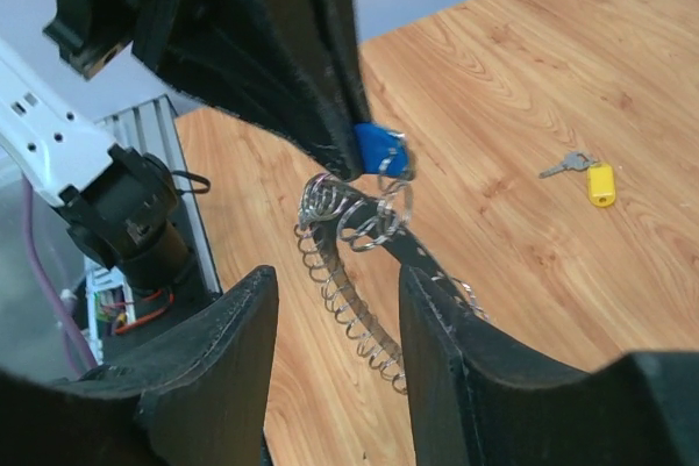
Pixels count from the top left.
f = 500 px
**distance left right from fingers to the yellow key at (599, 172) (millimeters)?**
right: 251mm

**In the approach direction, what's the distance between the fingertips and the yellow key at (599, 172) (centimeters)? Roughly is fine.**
roughly 25cm

